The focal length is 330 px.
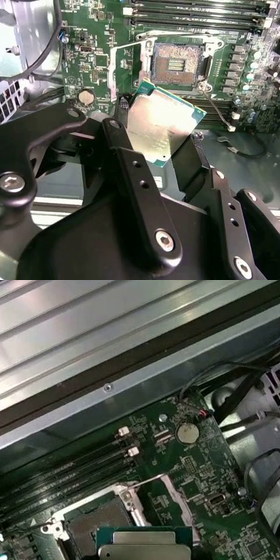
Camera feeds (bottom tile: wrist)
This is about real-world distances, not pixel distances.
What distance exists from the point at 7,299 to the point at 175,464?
0.848 feet

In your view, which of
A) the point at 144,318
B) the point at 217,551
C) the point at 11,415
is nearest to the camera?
the point at 11,415

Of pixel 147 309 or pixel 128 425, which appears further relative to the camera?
pixel 147 309

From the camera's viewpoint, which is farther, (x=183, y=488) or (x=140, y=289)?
(x=140, y=289)

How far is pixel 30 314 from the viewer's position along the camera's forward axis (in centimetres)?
36.3

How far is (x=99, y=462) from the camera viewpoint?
31.3cm

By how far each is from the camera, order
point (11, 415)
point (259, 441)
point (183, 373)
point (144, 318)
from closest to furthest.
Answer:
point (11, 415)
point (183, 373)
point (259, 441)
point (144, 318)

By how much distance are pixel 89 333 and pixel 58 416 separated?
0.212 metres

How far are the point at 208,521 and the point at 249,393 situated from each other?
136 mm

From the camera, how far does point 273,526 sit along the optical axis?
1.061 feet

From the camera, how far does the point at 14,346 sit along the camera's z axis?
0.358 m

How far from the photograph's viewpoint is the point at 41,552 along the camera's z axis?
0.303 meters

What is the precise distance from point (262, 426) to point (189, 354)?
0.191 m

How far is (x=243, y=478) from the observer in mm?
317

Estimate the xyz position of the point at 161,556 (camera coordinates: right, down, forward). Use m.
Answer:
(0.010, 0.062, 0.150)

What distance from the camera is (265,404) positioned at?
34.5cm

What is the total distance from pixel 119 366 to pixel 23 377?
214mm

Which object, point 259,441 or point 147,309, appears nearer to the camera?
point 259,441

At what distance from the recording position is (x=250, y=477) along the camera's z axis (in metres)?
0.330

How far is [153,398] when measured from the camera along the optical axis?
0.312 metres

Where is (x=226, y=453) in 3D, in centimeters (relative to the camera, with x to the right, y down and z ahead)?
(8.2, 3.1, 32.0)

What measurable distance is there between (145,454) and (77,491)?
2.87 inches

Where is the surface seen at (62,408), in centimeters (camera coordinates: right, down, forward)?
(-4.0, -0.6, 17.2)
